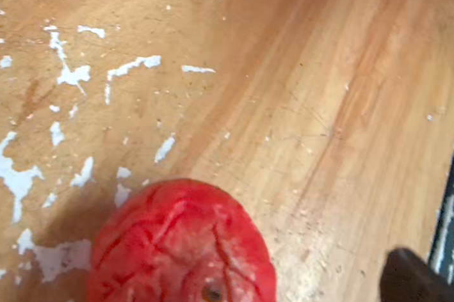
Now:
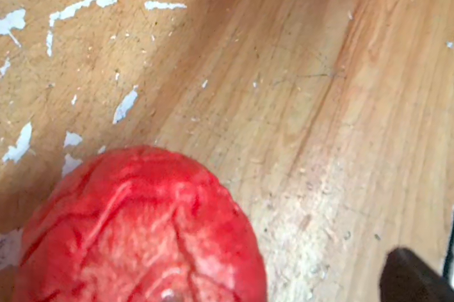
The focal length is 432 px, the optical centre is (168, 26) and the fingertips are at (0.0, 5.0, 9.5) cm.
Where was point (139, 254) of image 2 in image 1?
[192, 250]
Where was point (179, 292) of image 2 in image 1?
[217, 279]
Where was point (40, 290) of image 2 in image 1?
[122, 271]
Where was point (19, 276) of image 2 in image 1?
[101, 265]
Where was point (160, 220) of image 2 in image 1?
[205, 228]
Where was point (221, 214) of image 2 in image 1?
[246, 230]
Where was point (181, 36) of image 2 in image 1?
[210, 95]
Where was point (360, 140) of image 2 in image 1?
[351, 191]
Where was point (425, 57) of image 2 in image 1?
[408, 126]
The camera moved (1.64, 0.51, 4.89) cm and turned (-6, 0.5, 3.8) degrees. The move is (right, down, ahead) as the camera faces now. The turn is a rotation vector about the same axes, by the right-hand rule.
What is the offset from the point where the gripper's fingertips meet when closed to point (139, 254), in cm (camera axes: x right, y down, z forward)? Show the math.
Match in image 1: (192, 250)
Lens distortion: small
Without the rotation = (192, 250) rotated by (6, -0.5, -3.8) degrees = (200, 193)
Shift in x = 200 - 139 = 61 px
Pixels from centre = 200 - 168 = 32 px
Depth = (focal length * move right - pixels from centre * move ahead) / shift = (432 * 1.64 - 32 * 4.89) / 61 = (708.48 - 156.48) / 61 = 552 / 61 = 9.0 cm
Right of the camera: about -0.6 cm
Down from the camera: about 4.5 cm
Offset = (right, down, depth) - fingertips = (-0.6, 4.5, 9.0) - (0.0, 5.0, 9.5) = (-0.6, -0.5, -0.5) cm
Between the fingers? yes
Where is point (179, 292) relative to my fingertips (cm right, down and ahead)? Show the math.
Match in image 1: (217, 279)
Lens distortion: small
Without the rotation = (217, 279) rotated by (6, -0.5, -3.8) degrees = (225, 218)
Shift in y = 218 - 292 = -74 px
Pixels from centre = 218 - 26 = 192 px
Depth = (focal length * move down - pixels from centre * move ahead) / shift = (432 * 0.51 - 192 * 4.89) / (-74) = (220.32 - 938.88) / (-74) = -718.56 / (-74) = 9.7 cm
Right of the camera: about 0.2 cm
Down from the camera: about 5.6 cm
Offset = (right, down, depth) - fingertips = (0.2, 5.6, 9.7) - (0.0, 5.0, 9.5) = (0.2, 0.6, 0.2) cm
Between the fingers? yes
